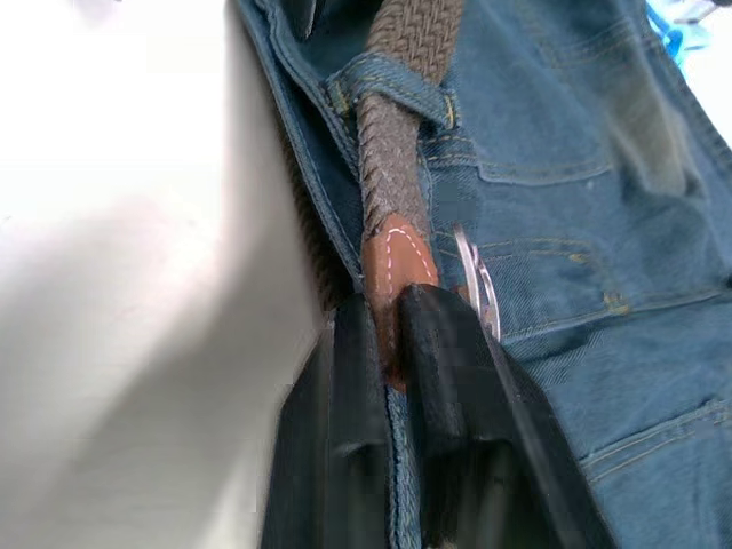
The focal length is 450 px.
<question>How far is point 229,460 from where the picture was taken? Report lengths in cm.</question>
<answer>11.5</answer>
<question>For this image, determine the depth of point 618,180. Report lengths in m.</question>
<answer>0.248</answer>
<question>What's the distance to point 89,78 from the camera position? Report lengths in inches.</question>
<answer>5.2</answer>
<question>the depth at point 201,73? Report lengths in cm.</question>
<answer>14.8</answer>
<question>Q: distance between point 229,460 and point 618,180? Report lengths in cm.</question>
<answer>24.2</answer>
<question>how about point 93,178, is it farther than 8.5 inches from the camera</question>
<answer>no</answer>
